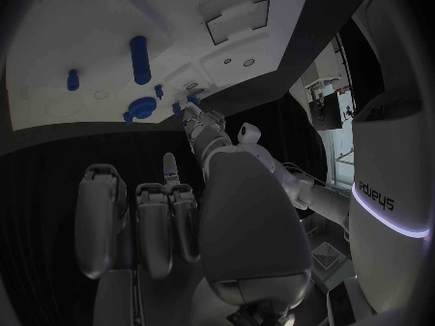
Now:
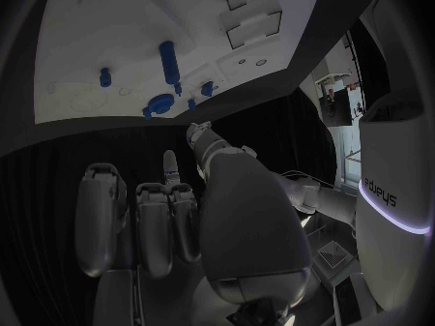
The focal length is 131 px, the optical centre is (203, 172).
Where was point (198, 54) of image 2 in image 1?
[178, 53]
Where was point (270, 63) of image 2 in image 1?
[258, 63]
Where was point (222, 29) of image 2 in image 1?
[203, 22]
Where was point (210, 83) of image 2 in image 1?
[194, 85]
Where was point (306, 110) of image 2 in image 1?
[296, 115]
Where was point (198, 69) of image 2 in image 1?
[180, 69]
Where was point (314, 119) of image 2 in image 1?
[304, 123]
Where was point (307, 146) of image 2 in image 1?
[298, 150]
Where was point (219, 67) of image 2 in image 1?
[203, 67]
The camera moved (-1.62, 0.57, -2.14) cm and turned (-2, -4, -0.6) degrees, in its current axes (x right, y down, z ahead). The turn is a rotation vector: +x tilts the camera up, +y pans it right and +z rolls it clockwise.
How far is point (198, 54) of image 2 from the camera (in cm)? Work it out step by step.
Same point in image 1: (178, 53)
Lens distortion: too large to triangulate
Depth by eye: about 17.7 cm
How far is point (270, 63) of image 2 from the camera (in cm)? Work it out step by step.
Same point in image 1: (258, 63)
Lens distortion: too large to triangulate
Depth by eye: about 24.5 cm
